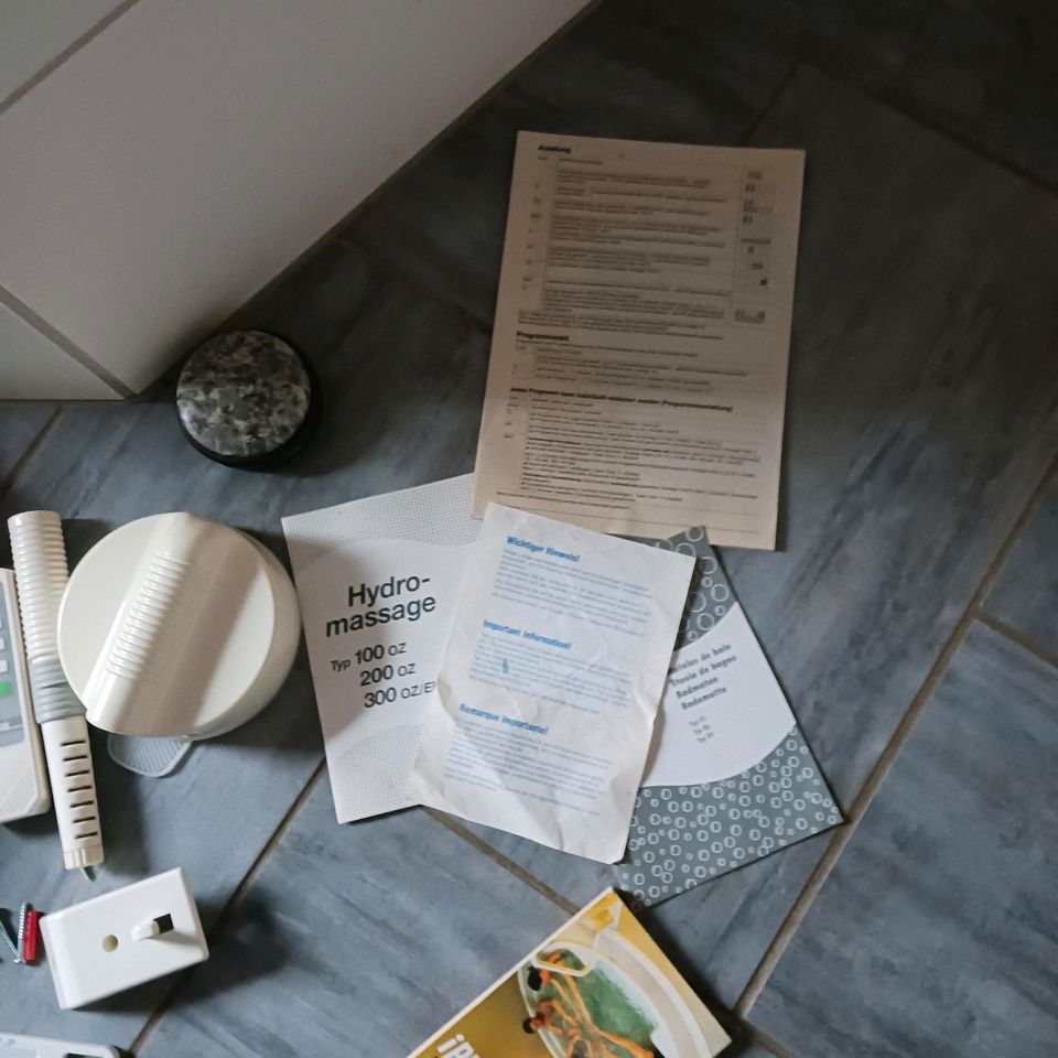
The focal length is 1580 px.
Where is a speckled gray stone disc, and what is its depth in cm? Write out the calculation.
Pixel: (244, 397)
Edge pixels: (184, 431), (303, 360)
Apparent span = sqrt((303 - 184)^2 + (431 - 360)^2) = 139 px
True span: about 9.7 cm
Distance = focal length * true span / apparent span = 1580 * 9.7 / 139 = 110.3 cm
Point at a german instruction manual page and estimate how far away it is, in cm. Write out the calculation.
Pixel: (643, 337)
Edge pixels: (626, 532), (659, 146)
Apparent span = sqrt((659 - 626)^2 + (532 - 146)^2) = 387 px
True span: about 28.3 cm
Distance = focal length * true span / apparent span = 1580 * 28.3 / 387 = 115.5 cm
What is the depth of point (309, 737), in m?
1.104
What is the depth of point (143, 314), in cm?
108.6
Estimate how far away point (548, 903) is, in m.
1.081
